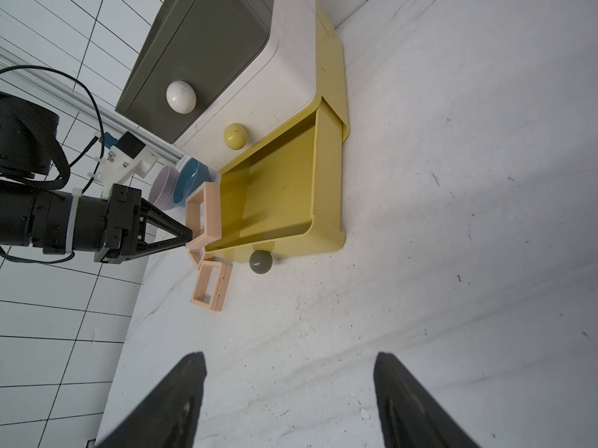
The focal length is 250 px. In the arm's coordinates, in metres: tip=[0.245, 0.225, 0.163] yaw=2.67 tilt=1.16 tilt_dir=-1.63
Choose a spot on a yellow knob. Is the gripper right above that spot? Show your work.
Yellow knob: pixel (235, 131)
Spot straight below the gripper: (423, 376)
Offset right in the image ≈ -0.113 m
Offset up in the image ≈ 0.230 m
Image right, in the arm's axes = (cos(yaw), sin(yaw)) = (cos(2.67), sin(2.67)) = (-0.891, 0.454)
Image up, in the arm's axes = (-sin(yaw), cos(yaw)) = (-0.454, -0.891)
Move = offset right × image right + offset up × image up = -0.113 × (-0.891, 0.454) + 0.230 × (-0.454, -0.891) = (-0.004, -0.256) m
Goal = tip + move = (0.245, 0.225) + (-0.004, -0.256) = (0.241, -0.031) m
Distance to move = √((-0.004)² + (-0.256)²) = 0.256 m
Lined up (within 0.02 m)? 0.256 ≥ 0.02, so no
